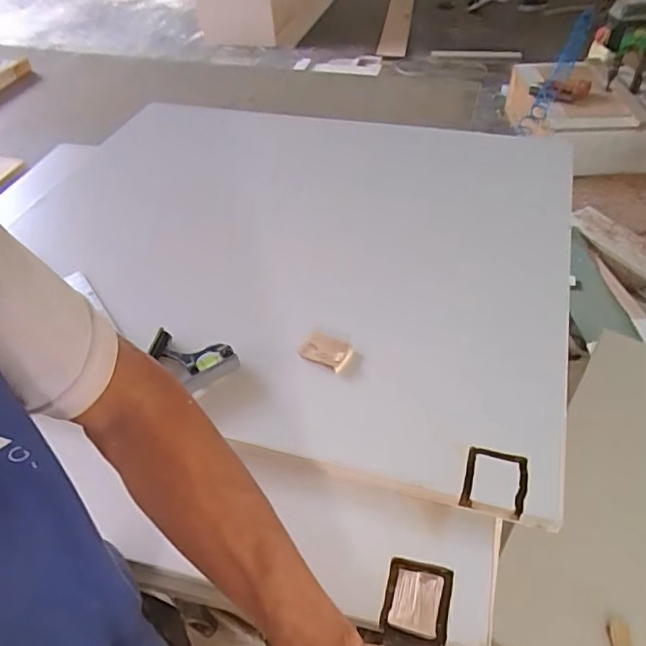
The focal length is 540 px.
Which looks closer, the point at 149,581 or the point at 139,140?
the point at 149,581

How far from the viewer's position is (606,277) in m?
1.756

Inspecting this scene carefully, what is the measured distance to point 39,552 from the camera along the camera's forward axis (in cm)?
31.7

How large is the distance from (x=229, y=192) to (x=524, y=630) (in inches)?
32.30

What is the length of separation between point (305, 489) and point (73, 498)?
212 mm

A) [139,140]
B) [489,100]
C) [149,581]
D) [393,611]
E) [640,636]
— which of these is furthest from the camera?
[489,100]

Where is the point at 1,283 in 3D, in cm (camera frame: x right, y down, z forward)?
(-16.9, -2.0, 28.8)

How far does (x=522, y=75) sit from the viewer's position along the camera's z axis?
2.236m

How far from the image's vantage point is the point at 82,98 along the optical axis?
152.3 cm

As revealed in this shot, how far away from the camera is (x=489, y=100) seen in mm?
2441

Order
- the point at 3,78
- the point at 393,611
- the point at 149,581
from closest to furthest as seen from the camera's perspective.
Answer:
1. the point at 393,611
2. the point at 149,581
3. the point at 3,78

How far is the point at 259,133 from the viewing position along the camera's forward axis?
97.4 centimetres

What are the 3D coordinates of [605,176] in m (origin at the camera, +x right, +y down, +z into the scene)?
(1.084, -0.558, 2.115)

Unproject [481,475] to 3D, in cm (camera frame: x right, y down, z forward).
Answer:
(14.0, 13.6, 47.4)

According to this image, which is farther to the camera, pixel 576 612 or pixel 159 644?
pixel 576 612

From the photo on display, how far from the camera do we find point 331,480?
1.621 ft

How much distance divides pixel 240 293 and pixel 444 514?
71.5 cm

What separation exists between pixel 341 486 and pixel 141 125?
81.3 centimetres

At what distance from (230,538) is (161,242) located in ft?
2.668

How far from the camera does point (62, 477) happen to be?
1.065 ft

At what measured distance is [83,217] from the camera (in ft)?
3.543

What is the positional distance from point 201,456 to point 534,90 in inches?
89.69

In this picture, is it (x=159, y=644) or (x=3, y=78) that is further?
(x=3, y=78)
